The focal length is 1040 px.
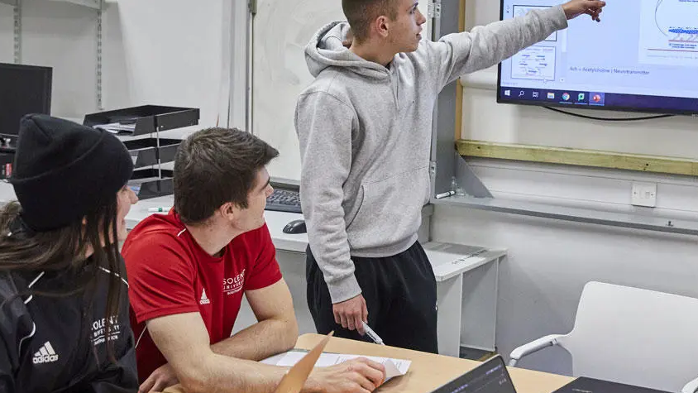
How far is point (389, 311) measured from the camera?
9.39ft

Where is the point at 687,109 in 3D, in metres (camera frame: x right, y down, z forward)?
(1.12, -0.29, 3.39)

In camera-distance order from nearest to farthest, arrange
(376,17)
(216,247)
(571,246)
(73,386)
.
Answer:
(73,386)
(216,247)
(376,17)
(571,246)

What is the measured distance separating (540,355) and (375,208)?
4.18 ft

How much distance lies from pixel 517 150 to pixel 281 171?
38.9 inches

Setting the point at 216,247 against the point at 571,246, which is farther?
the point at 571,246

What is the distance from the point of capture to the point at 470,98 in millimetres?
3827

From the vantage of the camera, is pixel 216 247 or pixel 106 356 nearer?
pixel 106 356

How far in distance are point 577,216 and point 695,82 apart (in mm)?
590

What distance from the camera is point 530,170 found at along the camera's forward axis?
12.2ft

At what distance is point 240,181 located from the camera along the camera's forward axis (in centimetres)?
220

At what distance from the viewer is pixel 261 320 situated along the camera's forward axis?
244cm

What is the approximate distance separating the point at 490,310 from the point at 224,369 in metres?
1.90

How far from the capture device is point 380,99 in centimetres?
272

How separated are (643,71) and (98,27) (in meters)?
2.43

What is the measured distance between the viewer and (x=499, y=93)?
3.69 m

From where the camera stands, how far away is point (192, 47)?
4380 millimetres

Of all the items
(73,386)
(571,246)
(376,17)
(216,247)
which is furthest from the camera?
(571,246)

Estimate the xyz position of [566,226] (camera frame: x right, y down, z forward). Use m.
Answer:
(0.78, 0.11, 3.66)

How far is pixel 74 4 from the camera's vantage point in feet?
15.3

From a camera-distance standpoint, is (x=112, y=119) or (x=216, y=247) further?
(x=112, y=119)

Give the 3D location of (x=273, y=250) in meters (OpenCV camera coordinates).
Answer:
(-0.18, 0.13, 2.50)

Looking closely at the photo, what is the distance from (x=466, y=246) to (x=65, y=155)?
2318mm
